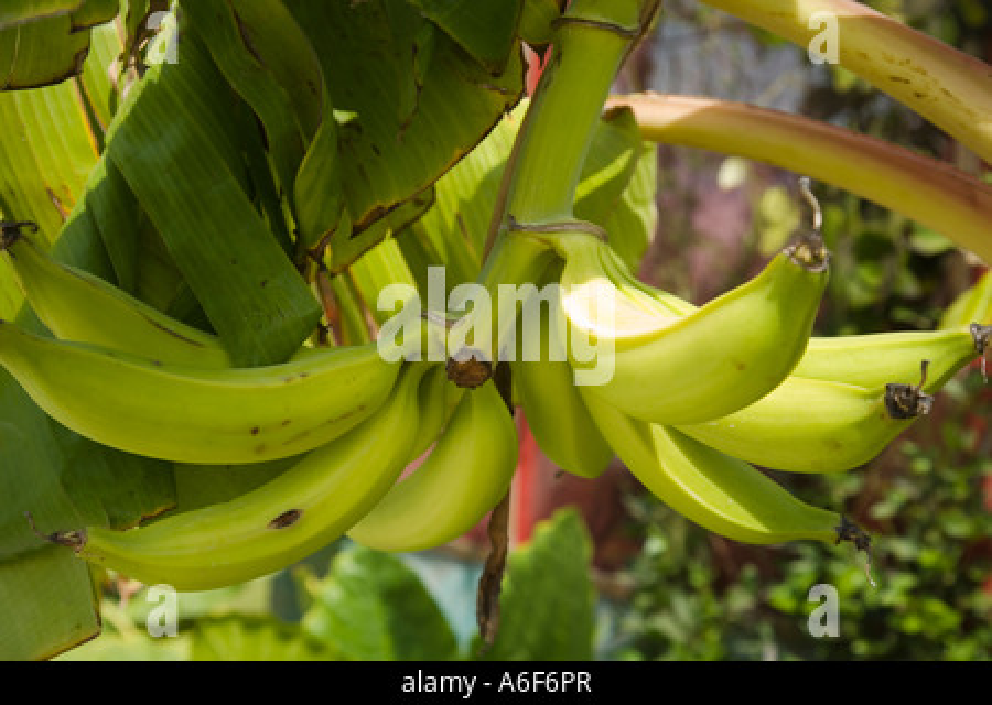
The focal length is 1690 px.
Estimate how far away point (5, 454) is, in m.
1.12
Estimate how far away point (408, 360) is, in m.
1.05
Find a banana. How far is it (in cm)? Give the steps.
Location: (265, 512)
Edge pixels: (98, 565), (415, 437)
Size in the image = √((415 − 98)² + (565 − 437)²) = 342 px
True size ≈ 21.0 cm
Distance from the camera = focal length × true size ÷ size in the image = 1690 × 21.0 ÷ 342 = 103.8 cm
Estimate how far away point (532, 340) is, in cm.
107.9
